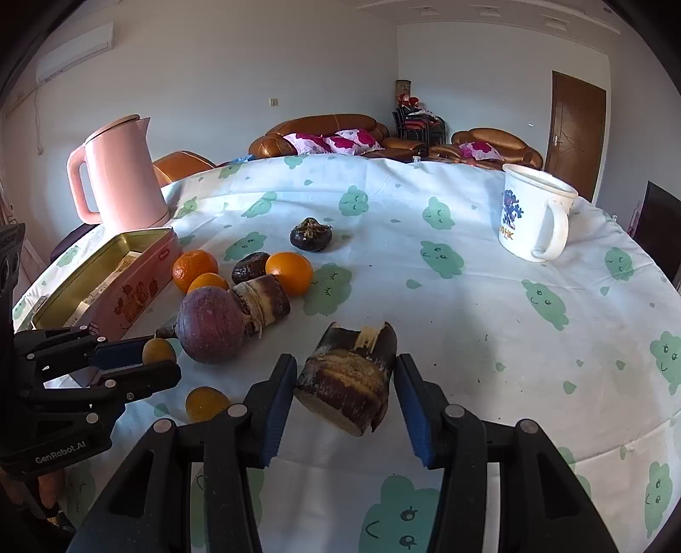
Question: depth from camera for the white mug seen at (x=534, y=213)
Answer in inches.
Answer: 8.4 in.

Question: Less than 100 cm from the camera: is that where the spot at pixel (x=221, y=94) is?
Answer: Nope.

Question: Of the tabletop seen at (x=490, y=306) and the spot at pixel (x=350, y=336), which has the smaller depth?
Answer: The spot at pixel (x=350, y=336).

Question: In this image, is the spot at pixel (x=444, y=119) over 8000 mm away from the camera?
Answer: Nope.

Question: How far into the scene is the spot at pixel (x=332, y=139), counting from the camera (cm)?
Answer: 243.2 cm.

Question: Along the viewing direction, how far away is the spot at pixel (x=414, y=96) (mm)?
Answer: 3386 mm.

